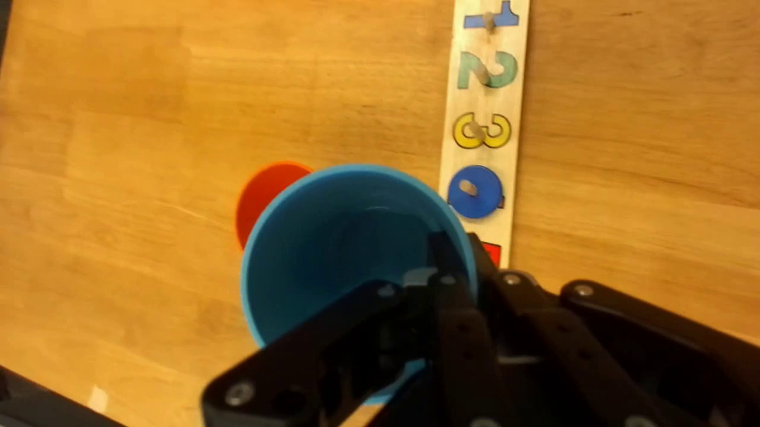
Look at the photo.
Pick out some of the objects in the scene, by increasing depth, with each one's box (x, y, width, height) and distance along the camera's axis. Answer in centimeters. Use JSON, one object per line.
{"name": "orange plastic cup", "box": [236, 162, 77, 86], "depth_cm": 29.8}
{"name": "blue wooden disc", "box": [448, 165, 55, 54], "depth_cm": 30.4}
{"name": "wooden number board", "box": [439, 0, 91, 268], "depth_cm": 30.8}

